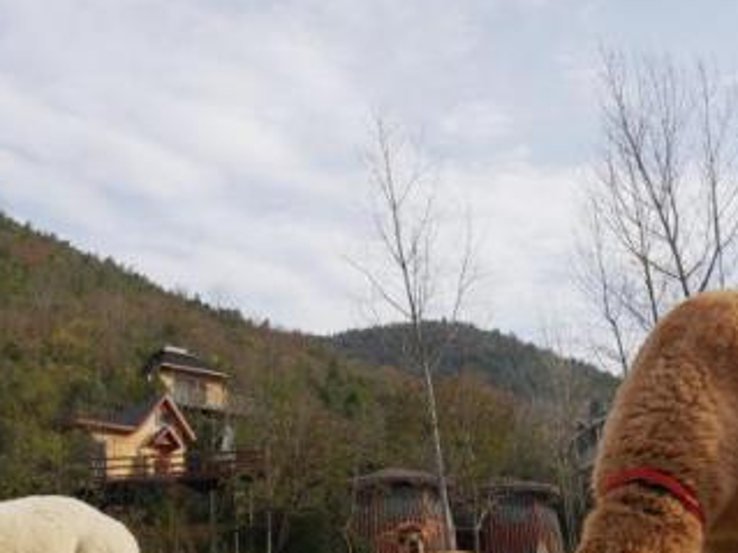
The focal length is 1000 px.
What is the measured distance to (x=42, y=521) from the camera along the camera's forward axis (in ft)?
20.8

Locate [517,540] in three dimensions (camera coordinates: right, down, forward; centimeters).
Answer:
(520, 952, 3504)

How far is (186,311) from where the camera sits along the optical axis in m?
69.0

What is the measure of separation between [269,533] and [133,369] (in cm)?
2118

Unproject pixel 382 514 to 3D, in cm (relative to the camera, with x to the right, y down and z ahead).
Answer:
(39, 797, 3226)

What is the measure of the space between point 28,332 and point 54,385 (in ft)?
34.2

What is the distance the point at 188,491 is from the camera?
1287 inches

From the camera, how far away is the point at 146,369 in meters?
50.2

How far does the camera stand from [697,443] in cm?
325

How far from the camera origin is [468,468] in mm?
38484

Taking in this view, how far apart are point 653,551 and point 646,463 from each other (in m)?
0.32

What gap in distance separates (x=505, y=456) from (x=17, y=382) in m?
21.2

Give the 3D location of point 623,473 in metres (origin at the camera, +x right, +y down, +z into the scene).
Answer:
(0.81, 0.65, 3.22)

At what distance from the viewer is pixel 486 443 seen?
140ft

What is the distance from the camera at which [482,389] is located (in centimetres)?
4828

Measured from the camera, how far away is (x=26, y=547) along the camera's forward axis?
609cm
